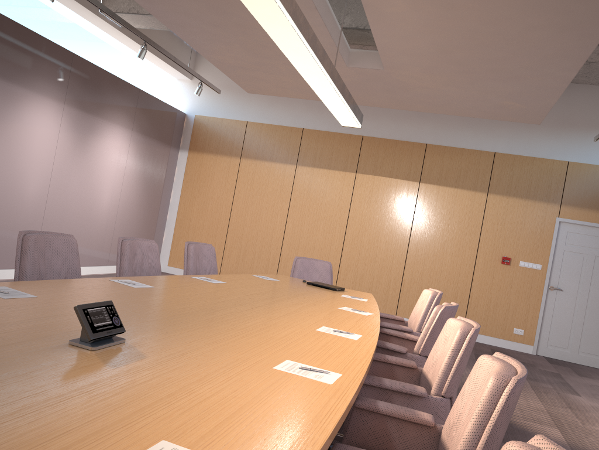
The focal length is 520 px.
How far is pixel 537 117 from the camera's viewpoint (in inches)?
245

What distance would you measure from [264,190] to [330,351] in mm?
7147

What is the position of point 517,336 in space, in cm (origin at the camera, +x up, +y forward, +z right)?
(-173, 811, 340)

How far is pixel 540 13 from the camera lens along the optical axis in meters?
3.71

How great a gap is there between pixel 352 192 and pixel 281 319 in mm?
6169

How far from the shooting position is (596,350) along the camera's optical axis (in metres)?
7.85

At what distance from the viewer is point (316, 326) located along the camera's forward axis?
9.64 ft

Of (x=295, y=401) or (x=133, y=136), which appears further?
(x=133, y=136)

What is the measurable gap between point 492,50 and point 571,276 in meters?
4.87

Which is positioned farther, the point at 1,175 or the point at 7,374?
the point at 1,175

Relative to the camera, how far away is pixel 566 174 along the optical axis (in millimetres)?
8048

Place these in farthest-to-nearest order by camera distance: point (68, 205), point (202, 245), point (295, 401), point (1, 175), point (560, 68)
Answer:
point (68, 205) > point (1, 175) > point (202, 245) > point (560, 68) > point (295, 401)

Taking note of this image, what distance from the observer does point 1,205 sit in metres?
6.23

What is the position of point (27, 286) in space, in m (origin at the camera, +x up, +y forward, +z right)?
(-0.31, 2.60, -1.36)

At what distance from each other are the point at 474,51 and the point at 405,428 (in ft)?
11.8

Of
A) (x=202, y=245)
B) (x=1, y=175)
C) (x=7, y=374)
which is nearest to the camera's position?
(x=7, y=374)

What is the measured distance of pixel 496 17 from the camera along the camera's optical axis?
389 cm

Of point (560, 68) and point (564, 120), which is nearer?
point (560, 68)

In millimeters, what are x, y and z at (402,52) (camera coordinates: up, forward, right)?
(1637, 4929, 981)

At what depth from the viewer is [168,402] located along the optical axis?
4.65 feet

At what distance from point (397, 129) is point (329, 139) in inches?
46.4

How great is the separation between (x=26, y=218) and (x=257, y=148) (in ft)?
13.6

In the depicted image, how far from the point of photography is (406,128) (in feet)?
28.7
